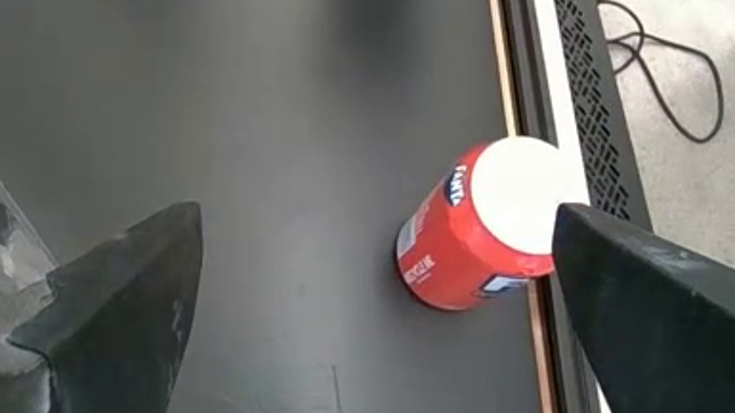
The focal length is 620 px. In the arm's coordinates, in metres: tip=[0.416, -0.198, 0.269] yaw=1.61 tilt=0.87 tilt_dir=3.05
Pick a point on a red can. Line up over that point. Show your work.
Red can: pixel (485, 222)
Spot straight below the gripper: (262, 386)
Offset right in the image ~ 0.084 m
Offset up in the image ~ 0.054 m
Image right, in the arm's axes = (cos(yaw), sin(yaw)) = (cos(1.61), sin(1.61)) = (-0.039, 0.999)
Image up, in the arm's axes = (-sin(yaw), cos(yaw)) = (-0.999, -0.039)
Move = offset right * image right + offset up * image up = 0.084 * (-0.039, 0.999) + 0.054 * (-0.999, -0.039) = (-0.057, 0.082) m
New position = tip + move = (0.416, -0.198) + (-0.057, 0.082) = (0.359, -0.116) m
Distance to move = sqrt((-0.057)**2 + 0.082**2) = 0.100 m
Lined up before moving (within 0.02 m)? 0.100 >= 0.02, so no
